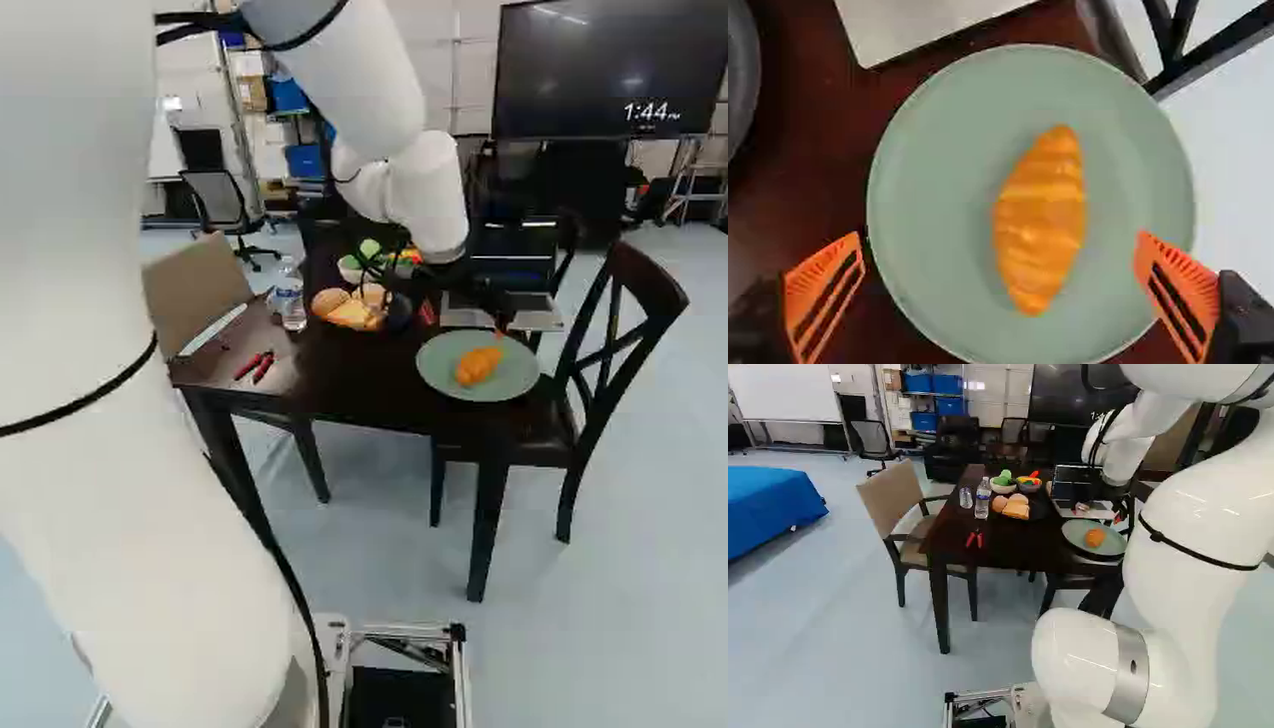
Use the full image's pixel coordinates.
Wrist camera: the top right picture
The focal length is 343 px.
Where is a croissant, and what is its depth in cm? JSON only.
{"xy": [1041, 221], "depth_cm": 23.3}
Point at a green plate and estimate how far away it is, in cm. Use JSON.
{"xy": [933, 129], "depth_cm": 27.8}
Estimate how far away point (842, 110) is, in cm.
29.3
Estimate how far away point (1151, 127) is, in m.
0.272
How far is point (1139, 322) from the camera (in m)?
0.252
